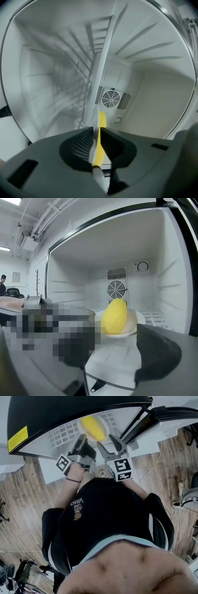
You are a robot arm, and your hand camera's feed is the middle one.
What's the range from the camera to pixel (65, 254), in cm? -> Looks like 25.0 centimeters.
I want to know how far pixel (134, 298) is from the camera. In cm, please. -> It's 28.9 centimeters away.
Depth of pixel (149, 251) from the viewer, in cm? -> Maybe 18.9 centimeters.
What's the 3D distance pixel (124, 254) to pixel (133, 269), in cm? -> ~7.5 centimeters
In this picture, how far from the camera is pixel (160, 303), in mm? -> Approximately 196 millimeters.
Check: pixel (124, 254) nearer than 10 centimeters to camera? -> Nope
